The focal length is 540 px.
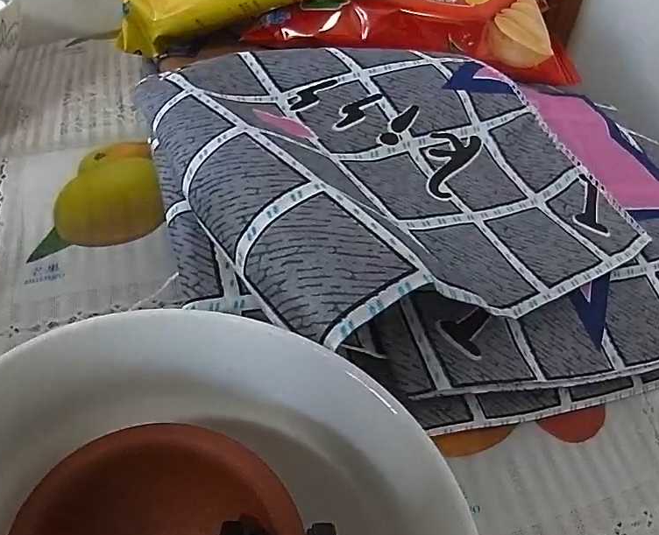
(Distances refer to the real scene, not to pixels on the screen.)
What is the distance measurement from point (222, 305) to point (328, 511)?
3.06 inches

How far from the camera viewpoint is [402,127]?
221mm

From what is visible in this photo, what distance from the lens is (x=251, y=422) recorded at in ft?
0.379

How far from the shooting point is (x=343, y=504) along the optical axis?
4.28 inches

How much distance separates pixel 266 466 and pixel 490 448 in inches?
3.59

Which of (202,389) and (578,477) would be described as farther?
(578,477)

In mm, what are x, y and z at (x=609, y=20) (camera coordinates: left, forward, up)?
(-256, 417, 244)

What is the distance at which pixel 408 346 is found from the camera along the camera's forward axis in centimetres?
15.8

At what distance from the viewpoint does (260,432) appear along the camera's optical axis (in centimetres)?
11.5

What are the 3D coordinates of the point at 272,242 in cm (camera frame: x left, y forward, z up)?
(1.4, 13.5, 0.6)

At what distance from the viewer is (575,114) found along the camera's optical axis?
9.89 inches

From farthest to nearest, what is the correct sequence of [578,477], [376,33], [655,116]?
[655,116], [376,33], [578,477]

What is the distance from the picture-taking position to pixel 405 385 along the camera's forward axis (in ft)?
0.490

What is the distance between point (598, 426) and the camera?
0.578ft

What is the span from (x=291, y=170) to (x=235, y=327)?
0.187 feet

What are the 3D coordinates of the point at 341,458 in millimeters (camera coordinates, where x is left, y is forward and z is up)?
(-3, 110, -40)

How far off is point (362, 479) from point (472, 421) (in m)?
0.065

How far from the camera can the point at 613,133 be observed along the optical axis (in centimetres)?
25.0

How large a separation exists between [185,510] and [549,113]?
0.238 m

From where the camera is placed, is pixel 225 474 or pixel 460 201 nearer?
pixel 225 474

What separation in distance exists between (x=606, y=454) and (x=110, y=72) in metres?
0.343

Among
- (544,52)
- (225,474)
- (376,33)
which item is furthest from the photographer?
(376,33)

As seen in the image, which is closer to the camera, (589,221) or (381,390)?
(381,390)
